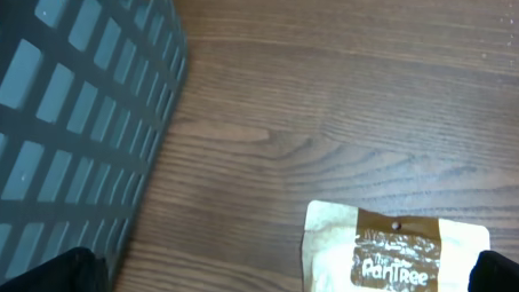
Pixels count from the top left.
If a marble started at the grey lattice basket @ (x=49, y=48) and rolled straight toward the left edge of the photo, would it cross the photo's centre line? no
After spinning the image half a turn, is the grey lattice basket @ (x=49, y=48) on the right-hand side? yes
